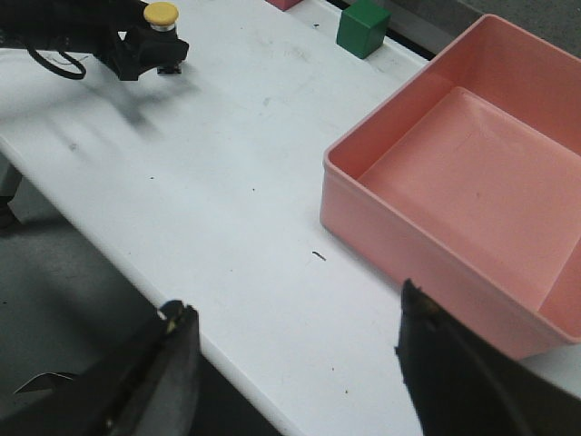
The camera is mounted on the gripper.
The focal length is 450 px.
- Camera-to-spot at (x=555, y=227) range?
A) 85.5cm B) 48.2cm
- B
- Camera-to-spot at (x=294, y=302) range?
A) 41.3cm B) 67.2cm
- A
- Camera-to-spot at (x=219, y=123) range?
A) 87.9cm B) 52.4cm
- B
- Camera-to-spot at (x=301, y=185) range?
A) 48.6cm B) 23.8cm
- A
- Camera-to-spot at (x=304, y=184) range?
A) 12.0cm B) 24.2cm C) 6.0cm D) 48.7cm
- D
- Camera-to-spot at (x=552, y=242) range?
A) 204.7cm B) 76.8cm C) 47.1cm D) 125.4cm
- C
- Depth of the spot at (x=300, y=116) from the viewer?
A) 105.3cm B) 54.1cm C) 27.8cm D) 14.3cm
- B
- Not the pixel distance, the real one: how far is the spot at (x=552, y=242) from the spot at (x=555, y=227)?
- 2.1cm
